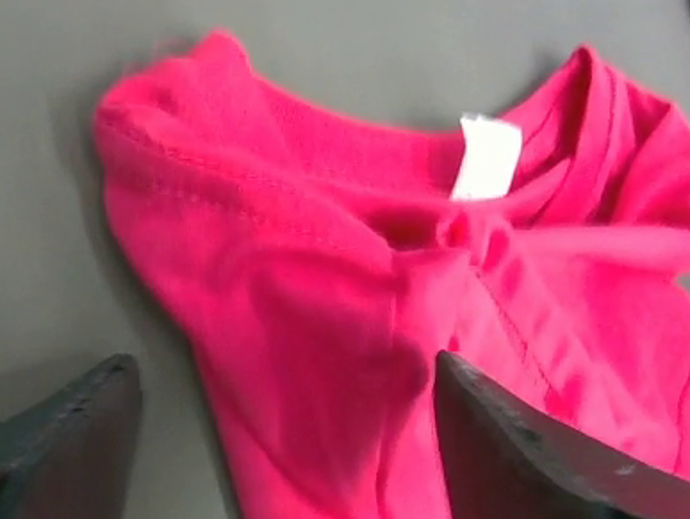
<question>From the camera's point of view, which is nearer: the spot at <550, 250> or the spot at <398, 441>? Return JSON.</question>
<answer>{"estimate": "spot at <398, 441>"}</answer>
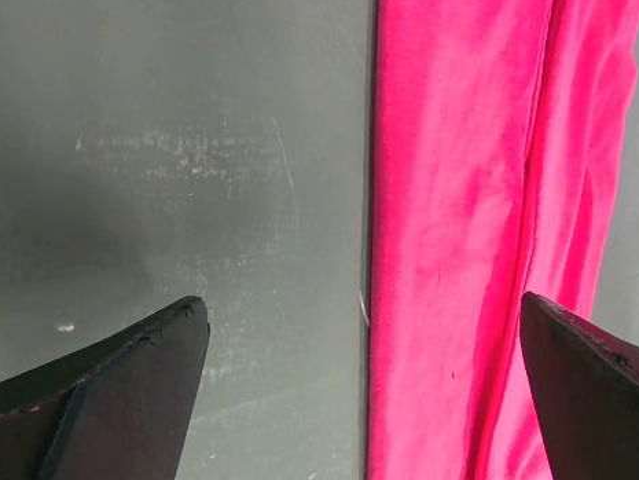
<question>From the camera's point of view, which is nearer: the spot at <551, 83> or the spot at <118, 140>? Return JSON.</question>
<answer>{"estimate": "spot at <118, 140>"}</answer>
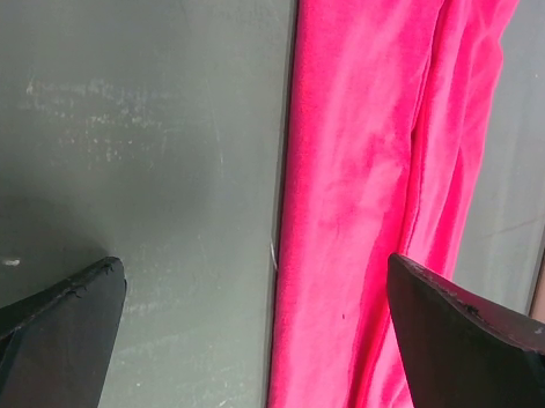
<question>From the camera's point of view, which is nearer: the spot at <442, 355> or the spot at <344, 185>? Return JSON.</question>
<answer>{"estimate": "spot at <442, 355>"}</answer>
